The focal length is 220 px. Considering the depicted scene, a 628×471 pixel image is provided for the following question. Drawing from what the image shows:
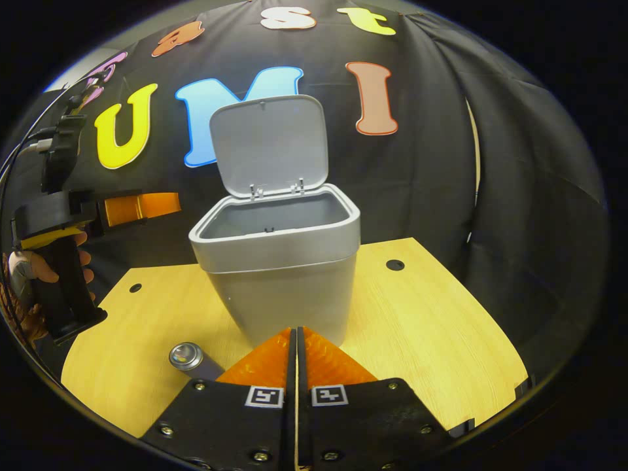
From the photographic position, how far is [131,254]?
568 mm

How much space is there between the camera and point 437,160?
558 mm

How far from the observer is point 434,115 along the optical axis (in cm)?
48.1

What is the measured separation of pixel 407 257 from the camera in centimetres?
57.9

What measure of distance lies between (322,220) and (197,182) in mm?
375

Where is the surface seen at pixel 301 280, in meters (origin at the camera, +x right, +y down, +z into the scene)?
(-0.013, 0.059, 0.236)

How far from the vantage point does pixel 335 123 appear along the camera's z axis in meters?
0.488

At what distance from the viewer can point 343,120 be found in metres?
0.487

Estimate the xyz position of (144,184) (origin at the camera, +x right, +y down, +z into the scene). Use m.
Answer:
(-0.502, -0.181, 0.456)

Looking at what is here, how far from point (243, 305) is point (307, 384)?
0.208 meters

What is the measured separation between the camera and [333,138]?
50.8cm

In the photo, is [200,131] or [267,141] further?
[200,131]

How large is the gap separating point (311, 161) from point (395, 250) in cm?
43.5

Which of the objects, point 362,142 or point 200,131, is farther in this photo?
point 362,142

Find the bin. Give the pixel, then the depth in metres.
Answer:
(280, 275), 0.228 metres

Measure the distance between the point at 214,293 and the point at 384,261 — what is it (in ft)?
1.581

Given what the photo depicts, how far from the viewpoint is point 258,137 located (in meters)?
0.298

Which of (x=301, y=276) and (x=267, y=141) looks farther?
(x=267, y=141)
